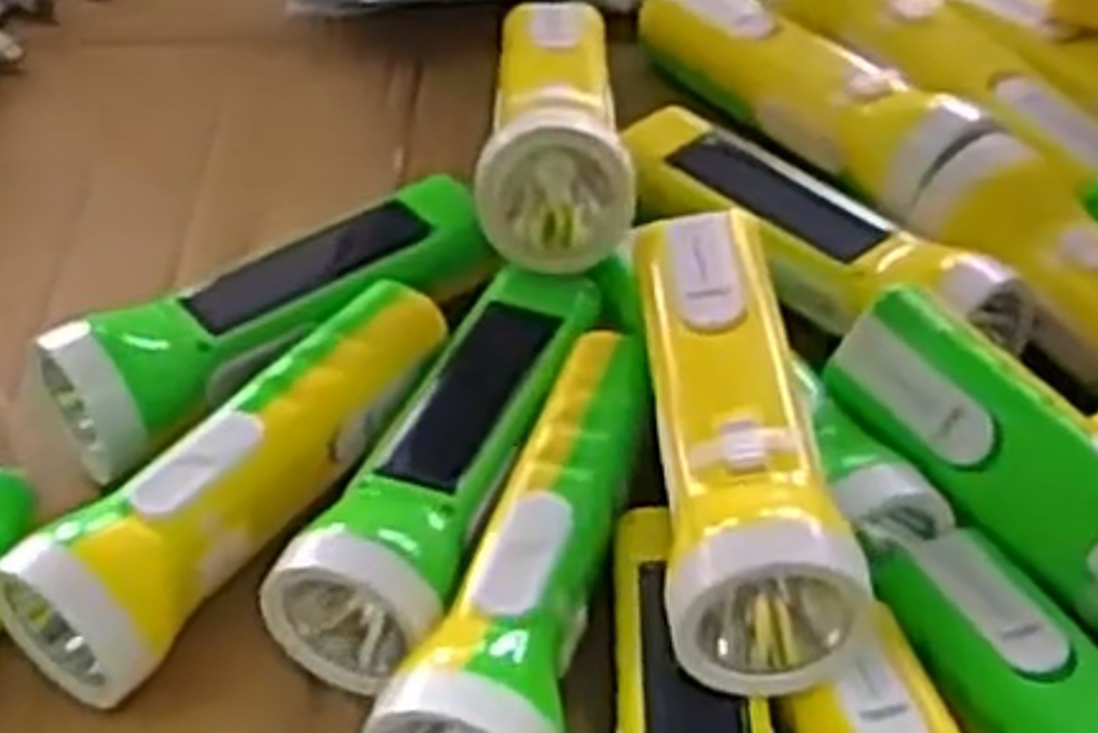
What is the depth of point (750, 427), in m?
0.458
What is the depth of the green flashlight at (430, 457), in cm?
51.8
